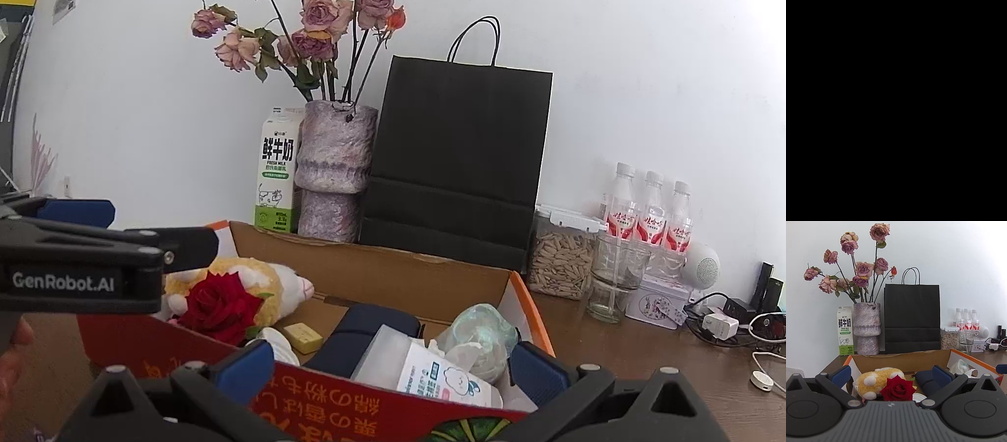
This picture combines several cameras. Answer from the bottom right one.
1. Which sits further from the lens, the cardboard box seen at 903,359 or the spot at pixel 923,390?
cardboard box seen at 903,359
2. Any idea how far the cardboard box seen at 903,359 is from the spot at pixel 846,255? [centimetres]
65.1
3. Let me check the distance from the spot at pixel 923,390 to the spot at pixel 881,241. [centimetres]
49.0
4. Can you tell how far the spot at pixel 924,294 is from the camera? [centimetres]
55.2
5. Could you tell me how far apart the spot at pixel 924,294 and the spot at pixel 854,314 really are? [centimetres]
32.7
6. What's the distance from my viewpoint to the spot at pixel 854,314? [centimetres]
54.6
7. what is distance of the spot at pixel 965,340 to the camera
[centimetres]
54.9
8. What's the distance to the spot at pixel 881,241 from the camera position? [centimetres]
37.2
